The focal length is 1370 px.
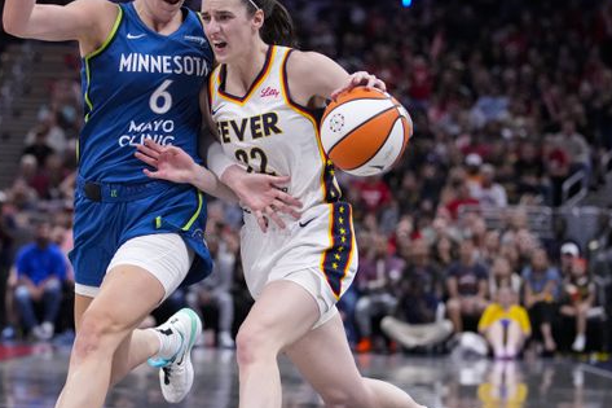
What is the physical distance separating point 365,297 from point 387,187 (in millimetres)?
3376

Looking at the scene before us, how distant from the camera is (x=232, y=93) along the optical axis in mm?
5369

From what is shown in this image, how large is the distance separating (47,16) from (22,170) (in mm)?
14841

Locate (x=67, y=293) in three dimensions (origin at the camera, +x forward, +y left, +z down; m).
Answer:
(16.49, 2.88, 1.08)

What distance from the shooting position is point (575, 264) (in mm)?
16803

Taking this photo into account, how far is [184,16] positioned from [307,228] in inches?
42.8

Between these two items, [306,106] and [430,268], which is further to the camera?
[430,268]

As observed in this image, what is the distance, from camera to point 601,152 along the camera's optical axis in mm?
21871

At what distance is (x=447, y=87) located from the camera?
2341 cm

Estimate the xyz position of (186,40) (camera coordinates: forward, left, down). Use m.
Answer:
(5.52, 0.48, -0.66)

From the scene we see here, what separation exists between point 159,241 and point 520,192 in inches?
603

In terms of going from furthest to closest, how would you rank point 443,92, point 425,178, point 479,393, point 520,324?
point 443,92, point 425,178, point 520,324, point 479,393

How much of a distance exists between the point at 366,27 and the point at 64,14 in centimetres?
2125

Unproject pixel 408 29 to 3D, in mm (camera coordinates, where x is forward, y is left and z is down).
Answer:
(26028, -1916, -3282)

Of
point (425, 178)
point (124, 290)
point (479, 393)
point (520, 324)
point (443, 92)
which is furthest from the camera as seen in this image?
point (443, 92)

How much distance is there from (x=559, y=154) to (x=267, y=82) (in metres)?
16.0

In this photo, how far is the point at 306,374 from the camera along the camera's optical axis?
5.45 metres

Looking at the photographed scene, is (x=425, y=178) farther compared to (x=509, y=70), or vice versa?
(x=509, y=70)

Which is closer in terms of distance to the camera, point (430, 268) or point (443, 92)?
point (430, 268)

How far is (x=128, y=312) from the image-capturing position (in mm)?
5027

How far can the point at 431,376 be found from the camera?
1277cm

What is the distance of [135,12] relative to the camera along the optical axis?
551 centimetres

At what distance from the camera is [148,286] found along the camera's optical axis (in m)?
5.11
